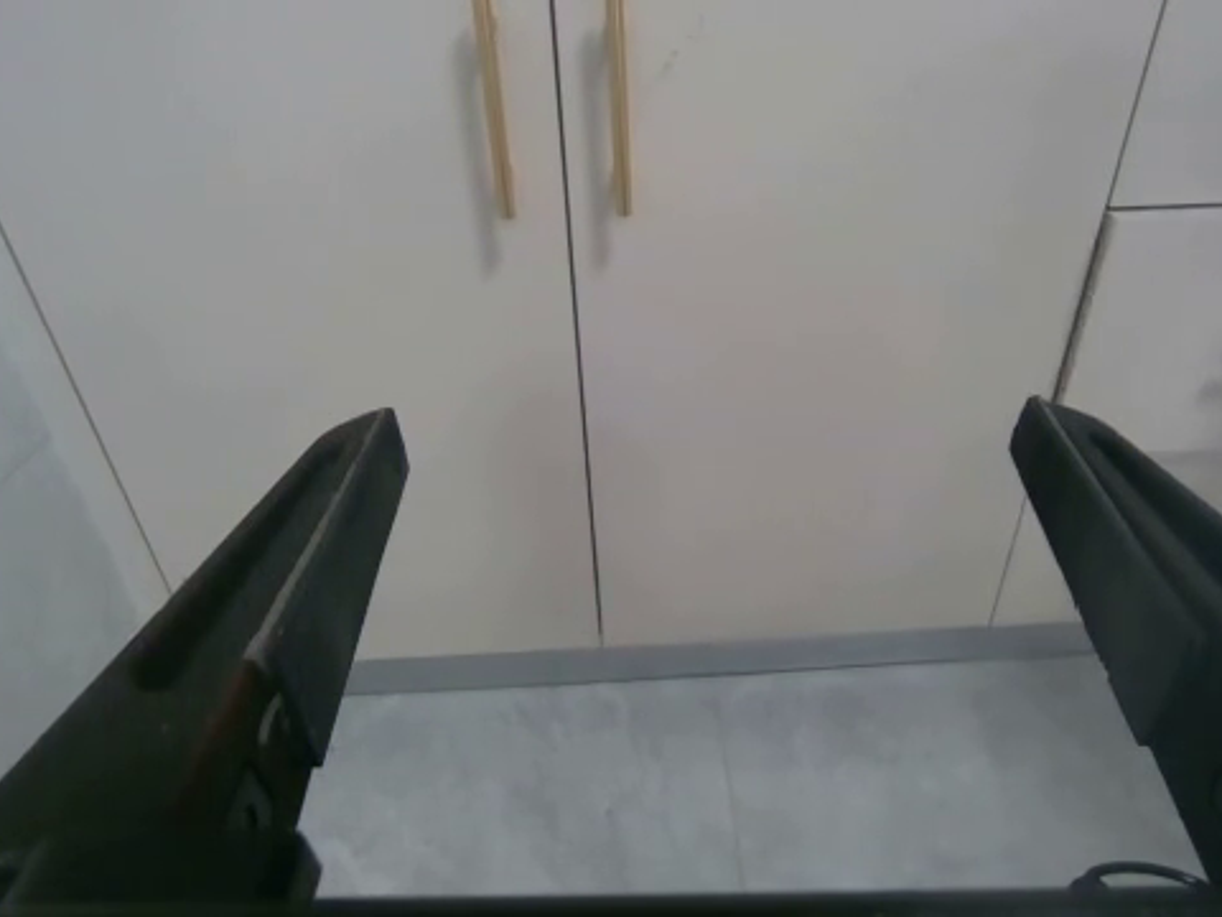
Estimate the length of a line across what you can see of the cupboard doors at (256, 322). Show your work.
Physical size: about 39.0 cm
Endpoints: (52, 338), (570, 298)
Size in the image = sqrt((570 - 52)^2 + (338 - 298)^2) = 520 px
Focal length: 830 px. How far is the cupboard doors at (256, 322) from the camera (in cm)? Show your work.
Distance = focal length * physical size / size in the image = 830 * 39.0 / 520 = 62.2 cm
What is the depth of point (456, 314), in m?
0.637
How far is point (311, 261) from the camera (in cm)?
60.1
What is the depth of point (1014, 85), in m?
0.571
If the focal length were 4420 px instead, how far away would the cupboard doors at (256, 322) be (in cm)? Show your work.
Distance = focal length * physical size / size in the image = 4420 * 39.0 / 520 = 331.5 cm
